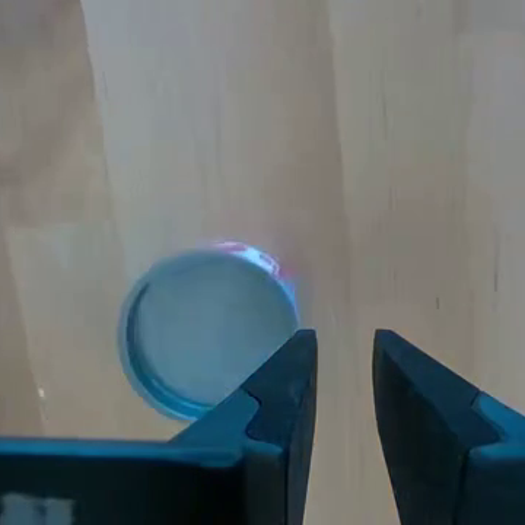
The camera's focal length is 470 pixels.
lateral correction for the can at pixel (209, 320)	left
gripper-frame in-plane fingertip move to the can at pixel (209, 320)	0.043 metres left, 0.022 metres down
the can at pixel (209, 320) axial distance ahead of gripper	0.059 metres
